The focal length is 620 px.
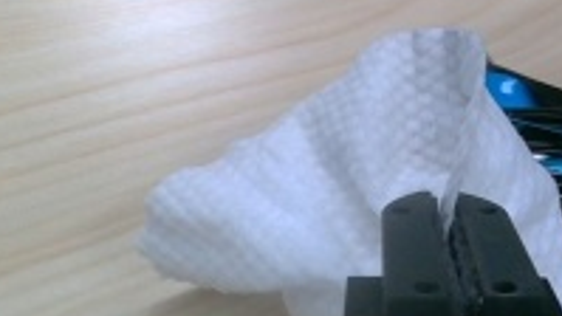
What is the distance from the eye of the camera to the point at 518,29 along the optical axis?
0.814 ft

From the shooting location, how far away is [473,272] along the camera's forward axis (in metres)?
0.071

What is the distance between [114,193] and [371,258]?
0.099 m

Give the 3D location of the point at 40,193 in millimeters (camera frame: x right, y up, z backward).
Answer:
(-64, -10, -179)

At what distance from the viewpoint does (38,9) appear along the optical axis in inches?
8.89

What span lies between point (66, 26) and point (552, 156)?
0.163 meters

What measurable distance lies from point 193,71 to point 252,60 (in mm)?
21

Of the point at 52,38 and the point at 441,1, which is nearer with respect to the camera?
the point at 52,38

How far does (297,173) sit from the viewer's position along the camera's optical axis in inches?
4.54

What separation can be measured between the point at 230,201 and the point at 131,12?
0.135 m

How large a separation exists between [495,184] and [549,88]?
0.333ft

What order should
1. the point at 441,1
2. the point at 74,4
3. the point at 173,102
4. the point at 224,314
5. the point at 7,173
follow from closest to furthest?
the point at 224,314, the point at 7,173, the point at 173,102, the point at 74,4, the point at 441,1

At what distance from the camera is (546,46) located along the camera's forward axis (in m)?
0.243

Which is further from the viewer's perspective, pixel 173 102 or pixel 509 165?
pixel 173 102

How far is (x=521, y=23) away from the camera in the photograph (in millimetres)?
251

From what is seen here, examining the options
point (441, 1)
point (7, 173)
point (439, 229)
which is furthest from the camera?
point (441, 1)

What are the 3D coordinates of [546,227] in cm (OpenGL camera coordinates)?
(4.7, -1.2, -10.3)

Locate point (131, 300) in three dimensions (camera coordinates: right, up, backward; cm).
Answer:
(-3.7, -3.6, -16.1)

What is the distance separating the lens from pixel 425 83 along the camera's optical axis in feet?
0.338

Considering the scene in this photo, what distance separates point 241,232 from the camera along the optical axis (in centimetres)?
11.2

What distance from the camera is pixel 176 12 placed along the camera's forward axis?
0.762ft

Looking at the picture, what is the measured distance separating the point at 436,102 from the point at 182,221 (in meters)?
0.053
